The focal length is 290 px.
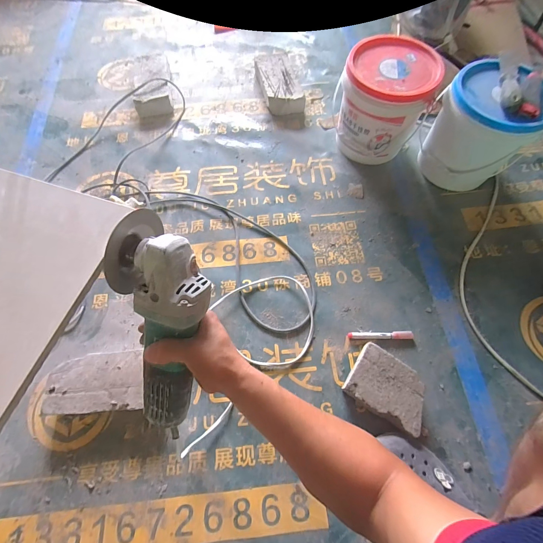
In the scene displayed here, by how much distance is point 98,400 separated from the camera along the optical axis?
51.1 centimetres

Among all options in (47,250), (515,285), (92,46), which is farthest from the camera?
(92,46)

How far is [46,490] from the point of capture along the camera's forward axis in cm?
49.3

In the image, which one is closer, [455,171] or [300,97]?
[455,171]

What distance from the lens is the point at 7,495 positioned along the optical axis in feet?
1.612

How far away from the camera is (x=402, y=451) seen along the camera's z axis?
18.71 inches

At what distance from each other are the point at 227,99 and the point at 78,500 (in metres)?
1.003

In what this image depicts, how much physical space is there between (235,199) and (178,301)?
0.490 m

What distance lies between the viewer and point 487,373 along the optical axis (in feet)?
1.851

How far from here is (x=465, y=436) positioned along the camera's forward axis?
525 mm

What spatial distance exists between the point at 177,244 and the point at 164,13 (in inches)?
47.76

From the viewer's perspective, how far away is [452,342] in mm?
591

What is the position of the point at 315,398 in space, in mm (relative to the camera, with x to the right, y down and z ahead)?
(85, 243, 552)

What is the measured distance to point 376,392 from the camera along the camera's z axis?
51.0cm

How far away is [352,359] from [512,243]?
1.568ft

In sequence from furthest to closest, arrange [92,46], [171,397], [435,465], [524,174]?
[92,46] → [524,174] → [435,465] → [171,397]

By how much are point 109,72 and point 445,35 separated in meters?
1.054

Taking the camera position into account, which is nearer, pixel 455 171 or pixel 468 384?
pixel 468 384

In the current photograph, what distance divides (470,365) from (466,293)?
152 millimetres

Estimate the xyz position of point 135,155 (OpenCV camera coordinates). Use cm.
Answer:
(-37.5, -32.1, 79.6)

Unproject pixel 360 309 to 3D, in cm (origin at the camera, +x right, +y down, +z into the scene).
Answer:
(19.1, 8.2, 61.9)

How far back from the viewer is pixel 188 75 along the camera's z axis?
922 millimetres

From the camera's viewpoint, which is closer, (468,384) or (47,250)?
(47,250)
